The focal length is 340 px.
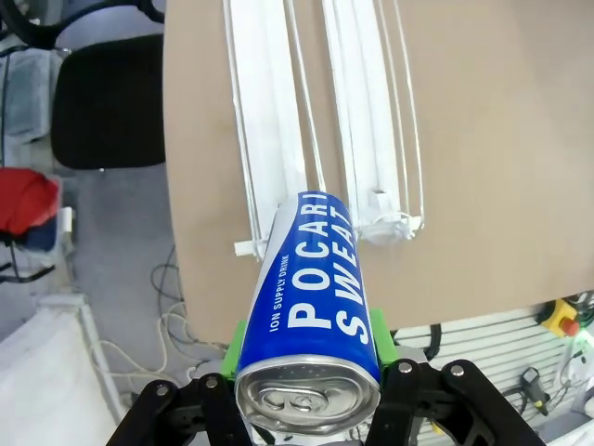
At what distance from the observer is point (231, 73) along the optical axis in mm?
372

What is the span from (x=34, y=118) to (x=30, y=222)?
43.7 cm

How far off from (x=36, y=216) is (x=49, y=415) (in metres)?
0.867

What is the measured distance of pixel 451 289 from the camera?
1.511 ft

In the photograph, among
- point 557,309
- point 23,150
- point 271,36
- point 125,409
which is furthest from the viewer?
point 125,409

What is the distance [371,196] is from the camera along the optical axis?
408 millimetres

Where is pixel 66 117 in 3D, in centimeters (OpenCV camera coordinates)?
(-71.5, -34.2, 82.9)

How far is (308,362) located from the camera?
12.3 centimetres

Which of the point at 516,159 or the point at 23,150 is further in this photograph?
the point at 23,150

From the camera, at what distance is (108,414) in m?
1.453

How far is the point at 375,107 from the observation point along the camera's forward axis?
39.0cm

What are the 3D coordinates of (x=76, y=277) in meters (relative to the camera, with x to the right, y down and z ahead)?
(-1.072, 0.237, 1.378)

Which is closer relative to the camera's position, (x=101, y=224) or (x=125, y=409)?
(x=101, y=224)

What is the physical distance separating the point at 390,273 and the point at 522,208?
0.238 m

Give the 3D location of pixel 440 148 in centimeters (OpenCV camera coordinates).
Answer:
(18.9, -10.6, 41.2)

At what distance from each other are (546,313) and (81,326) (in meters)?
1.867

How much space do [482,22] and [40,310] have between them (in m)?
2.055

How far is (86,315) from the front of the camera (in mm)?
1403

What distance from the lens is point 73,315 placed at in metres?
1.359

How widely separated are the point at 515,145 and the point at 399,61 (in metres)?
0.213

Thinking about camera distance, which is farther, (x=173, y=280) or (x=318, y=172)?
(x=173, y=280)

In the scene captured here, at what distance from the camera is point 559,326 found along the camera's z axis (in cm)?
58.7

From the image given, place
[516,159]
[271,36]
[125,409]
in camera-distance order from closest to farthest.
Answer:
[271,36]
[516,159]
[125,409]
